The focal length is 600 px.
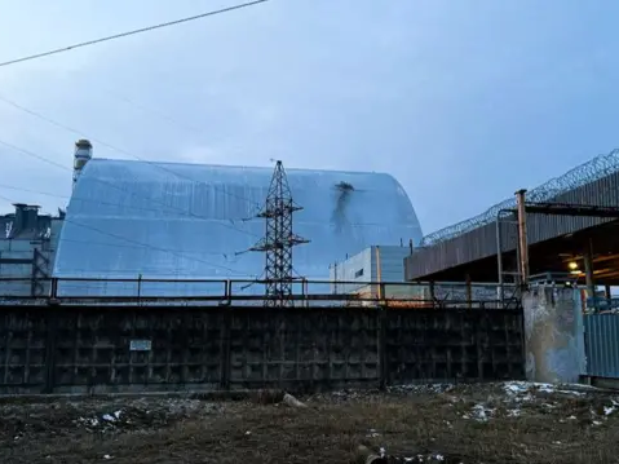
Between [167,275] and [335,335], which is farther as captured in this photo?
[167,275]

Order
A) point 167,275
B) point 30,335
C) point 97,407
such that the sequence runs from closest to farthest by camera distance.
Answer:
point 97,407 < point 30,335 < point 167,275

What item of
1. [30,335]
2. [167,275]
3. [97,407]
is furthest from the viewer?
[167,275]

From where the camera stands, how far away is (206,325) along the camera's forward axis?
18.7 m

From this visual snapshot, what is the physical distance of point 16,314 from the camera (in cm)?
1742

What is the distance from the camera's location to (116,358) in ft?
58.9

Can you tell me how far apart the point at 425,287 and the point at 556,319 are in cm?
1941

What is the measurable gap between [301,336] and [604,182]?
1228cm

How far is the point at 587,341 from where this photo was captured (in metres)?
18.2

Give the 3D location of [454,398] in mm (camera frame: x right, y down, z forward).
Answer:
(3822, 4419, 16117)

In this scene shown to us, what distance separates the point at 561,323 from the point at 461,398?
477 cm

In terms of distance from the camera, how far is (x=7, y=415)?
43.1 feet

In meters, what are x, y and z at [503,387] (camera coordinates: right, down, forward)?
(5.77, 4.63, 18.22)

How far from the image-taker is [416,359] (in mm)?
19981

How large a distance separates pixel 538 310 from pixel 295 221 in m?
37.2

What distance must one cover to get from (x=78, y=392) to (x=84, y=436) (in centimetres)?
653

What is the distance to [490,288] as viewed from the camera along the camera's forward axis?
3679cm

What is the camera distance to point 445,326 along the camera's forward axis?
2032 centimetres

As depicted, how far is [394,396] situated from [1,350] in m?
11.6

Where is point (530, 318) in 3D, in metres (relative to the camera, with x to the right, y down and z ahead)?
(7.20, 2.83, 20.01)

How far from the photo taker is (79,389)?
1752cm

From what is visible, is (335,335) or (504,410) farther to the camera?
(335,335)

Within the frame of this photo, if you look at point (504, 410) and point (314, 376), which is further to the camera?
point (314, 376)
